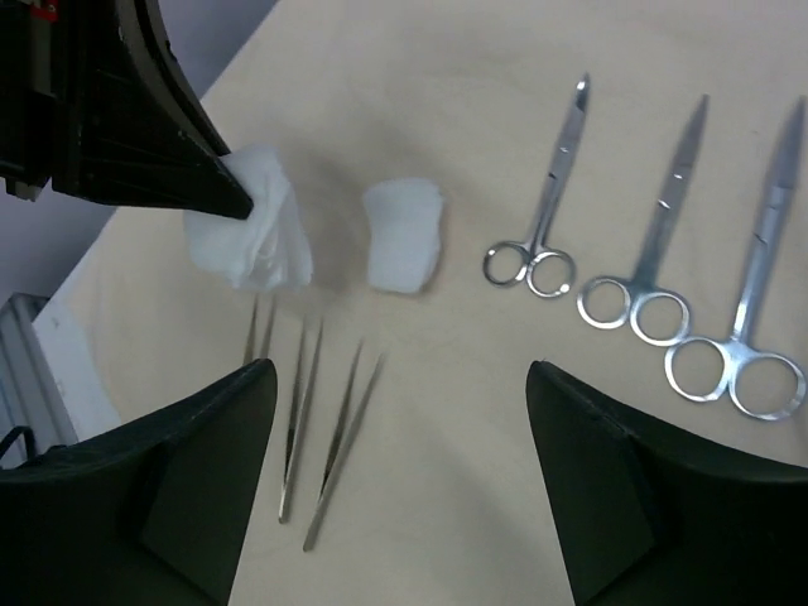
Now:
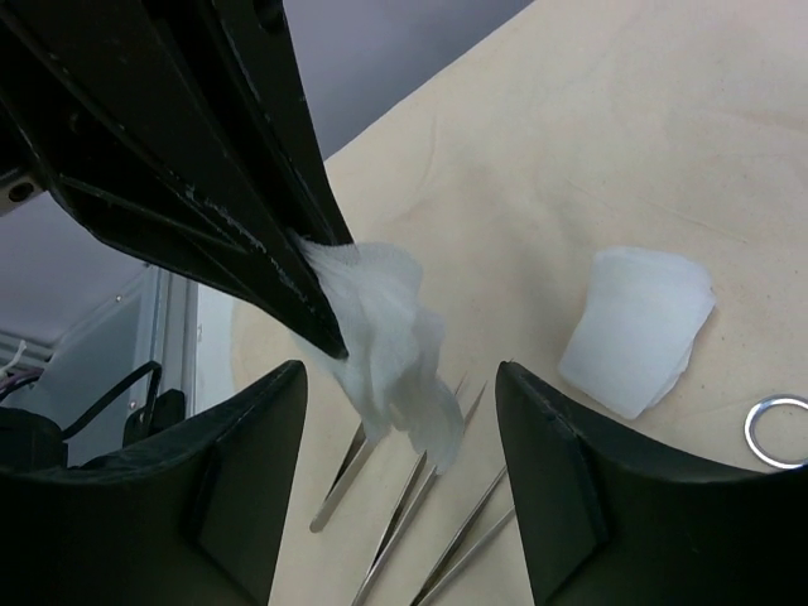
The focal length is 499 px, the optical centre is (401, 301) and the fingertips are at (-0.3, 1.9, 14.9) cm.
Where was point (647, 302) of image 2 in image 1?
[404, 215]
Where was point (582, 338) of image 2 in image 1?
[376, 255]
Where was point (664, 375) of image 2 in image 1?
[427, 256]
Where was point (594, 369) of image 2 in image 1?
[389, 271]
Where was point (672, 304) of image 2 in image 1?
[419, 210]
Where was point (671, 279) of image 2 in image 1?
[415, 195]
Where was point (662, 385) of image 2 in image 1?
[427, 263]
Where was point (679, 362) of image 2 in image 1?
[434, 245]
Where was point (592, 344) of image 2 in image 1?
[382, 255]
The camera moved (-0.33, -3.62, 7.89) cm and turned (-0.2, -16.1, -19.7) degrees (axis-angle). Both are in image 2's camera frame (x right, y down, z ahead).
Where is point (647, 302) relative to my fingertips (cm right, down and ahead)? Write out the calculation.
Match in image 1: (404, 215)
Lens distortion: small
Corrected for the turn = (404, 215) rotated by (0.2, 16.1, 19.7) degrees = (577, 240)
Disparity in x = 577 - 647 = -70 px
Pixels from centre = 577 - 401 = 176 px
Depth = (focal length * move right - pixels from centre * move ahead) / disparity = (499 * (-0.33) - 176 * 7.89) / (-70) = (-164.67 - 1388.64) / (-70) = -1553.31 / (-70) = 22.2 cm
Right of the camera = (x - centre x) * depth / focal length = (647 - 401) * 22.2 / 499 = 10.9 cm
Down from the camera = (y - centre y) * depth / focal length = (302 - 301) * 22.2 / 499 = 0.0 cm
From the fingertips = (right, down, depth) - fingertips = (10.9, 0.0, 22.2) - (-0.3, 1.9, 14.9) = (11.2, -1.9, 7.3) cm
Would the fingertips close on that exact spot? no
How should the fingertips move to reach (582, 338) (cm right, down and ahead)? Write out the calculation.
Match in image 1: (376, 255)
Lens distortion: small
Corrected for the turn = (376, 255) rotated by (0.2, 16.1, 19.7) degrees = (534, 270)
Disparity in y = 270 - 338 = -68 px
Pixels from centre = 270 - 301 = -31 px
Depth = (focal length * move down - pixels from centre * move ahead) / disparity = (499 * (-3.62) - (-31) * 7.89) / (-68) = (-1806.38 - (-244.59)) / (-68) = -1561.79 / (-68) = 23.0 cm
Right of the camera = (x - centre x) * depth / focal length = (582 - 401) * 23.0 / 499 = 8.3 cm
Down from the camera = (y - centre y) * depth / focal length = (338 - 301) * 23.0 / 499 = 1.7 cm
From the fingertips = (right, down, depth) - fingertips = (8.3, 1.7, 23.0) - (-0.3, 1.9, 14.9) = (8.6, -0.2, 8.1) cm
Would the fingertips close on that exact spot? no
